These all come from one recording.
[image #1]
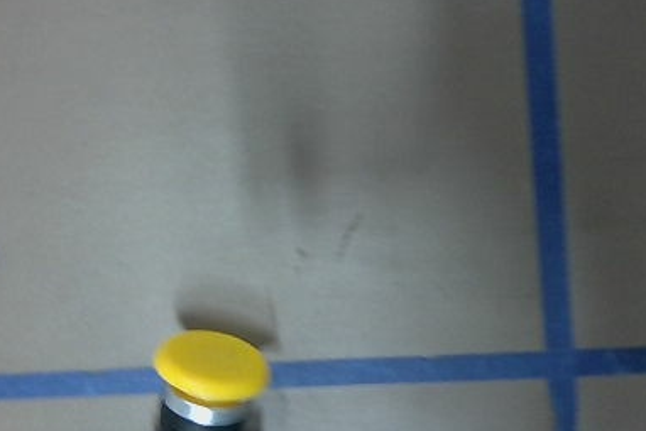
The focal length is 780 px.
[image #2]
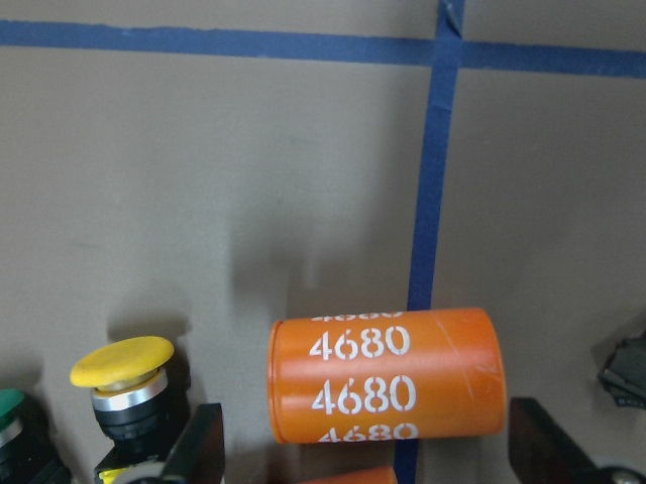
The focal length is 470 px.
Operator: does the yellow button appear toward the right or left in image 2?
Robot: Left.
